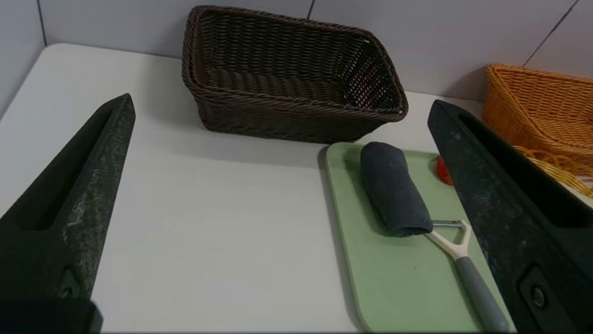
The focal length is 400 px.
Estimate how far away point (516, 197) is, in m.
0.082
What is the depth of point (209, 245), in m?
0.433
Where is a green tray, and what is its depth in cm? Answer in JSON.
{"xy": [410, 298], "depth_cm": 42.9}
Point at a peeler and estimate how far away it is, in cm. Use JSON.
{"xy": [484, 302], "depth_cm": 42.0}
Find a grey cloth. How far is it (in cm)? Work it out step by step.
Location: (394, 194)
Edges: (369, 200), (412, 182)
Apparent size = √((412 - 369)² + (200 - 182)²) = 47 px
True size ≈ 5.7 cm
Distance from the camera = focal length × true size / apparent size = 400 × 5.7 / 47 = 48.5 cm
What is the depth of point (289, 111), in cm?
49.2
